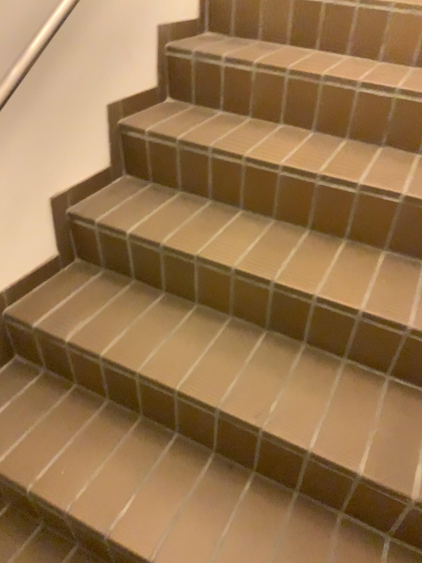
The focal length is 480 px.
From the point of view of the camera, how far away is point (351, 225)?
1316mm

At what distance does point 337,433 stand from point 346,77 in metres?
1.02

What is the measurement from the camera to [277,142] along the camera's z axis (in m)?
1.45

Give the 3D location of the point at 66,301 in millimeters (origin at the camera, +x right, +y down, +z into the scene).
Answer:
(-400, 56, 1336)

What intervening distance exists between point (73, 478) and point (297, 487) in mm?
507

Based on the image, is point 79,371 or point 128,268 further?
point 128,268

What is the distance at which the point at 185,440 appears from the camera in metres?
1.21

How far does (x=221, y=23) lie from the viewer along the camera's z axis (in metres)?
1.76

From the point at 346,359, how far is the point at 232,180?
598 mm

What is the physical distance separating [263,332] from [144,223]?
45cm

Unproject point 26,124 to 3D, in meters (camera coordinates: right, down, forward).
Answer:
(-0.44, -0.38, 1.15)

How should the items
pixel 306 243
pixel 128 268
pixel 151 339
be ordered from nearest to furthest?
pixel 151 339 < pixel 306 243 < pixel 128 268

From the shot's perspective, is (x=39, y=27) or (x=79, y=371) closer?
(x=39, y=27)

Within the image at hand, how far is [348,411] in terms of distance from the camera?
1093 mm

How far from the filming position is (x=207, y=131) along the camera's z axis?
1.45 meters

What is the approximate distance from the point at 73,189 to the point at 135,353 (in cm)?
53

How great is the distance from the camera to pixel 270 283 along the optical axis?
1.19 metres

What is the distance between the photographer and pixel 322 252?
4.23ft

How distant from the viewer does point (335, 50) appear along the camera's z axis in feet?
5.32

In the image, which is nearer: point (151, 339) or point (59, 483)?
point (59, 483)

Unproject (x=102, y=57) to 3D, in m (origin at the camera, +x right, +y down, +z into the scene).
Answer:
(-0.30, -0.62, 1.32)

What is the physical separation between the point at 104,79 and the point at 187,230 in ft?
1.61

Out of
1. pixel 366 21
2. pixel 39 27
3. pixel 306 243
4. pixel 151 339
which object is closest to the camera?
pixel 39 27
